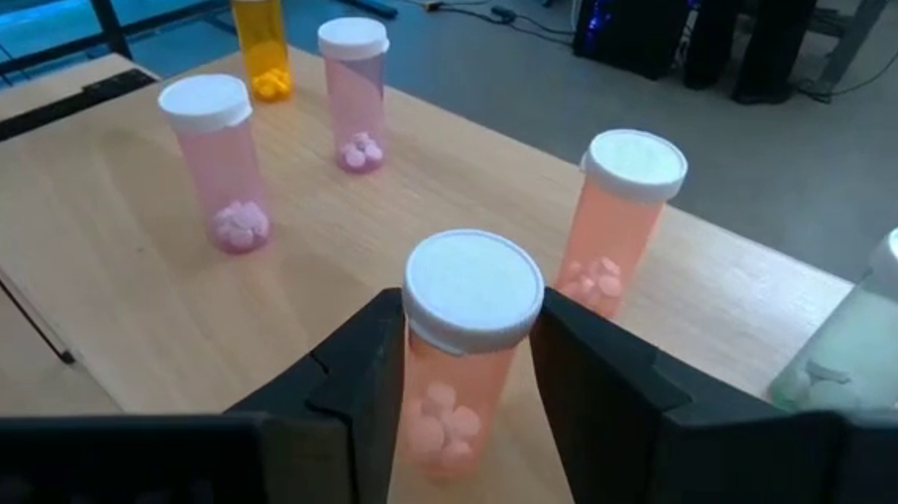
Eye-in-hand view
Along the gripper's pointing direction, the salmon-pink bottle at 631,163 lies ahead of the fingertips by 3.7 cm.
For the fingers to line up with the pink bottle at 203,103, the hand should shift 7.9 cm to the left.
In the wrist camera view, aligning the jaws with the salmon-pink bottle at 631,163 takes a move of 4.4 cm to the right and 2.2 cm up.
